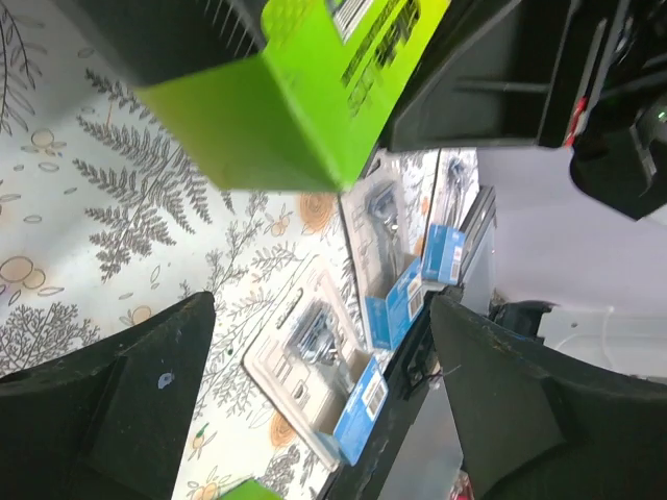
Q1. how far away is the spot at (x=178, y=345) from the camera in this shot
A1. Its depth is about 11.4 cm.

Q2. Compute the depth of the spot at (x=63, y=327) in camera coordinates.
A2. I'd say 17.4 cm.

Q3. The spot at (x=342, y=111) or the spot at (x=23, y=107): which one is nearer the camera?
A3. The spot at (x=342, y=111) is closest.

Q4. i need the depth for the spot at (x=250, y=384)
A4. 27.7 cm or so.

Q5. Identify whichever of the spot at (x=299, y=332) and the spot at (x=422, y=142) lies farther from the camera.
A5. I think the spot at (x=299, y=332).

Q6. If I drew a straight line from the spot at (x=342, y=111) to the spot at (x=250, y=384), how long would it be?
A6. Straight line: 22.4 cm.

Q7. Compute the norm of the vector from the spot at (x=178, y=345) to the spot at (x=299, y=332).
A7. Close to 20.1 cm.

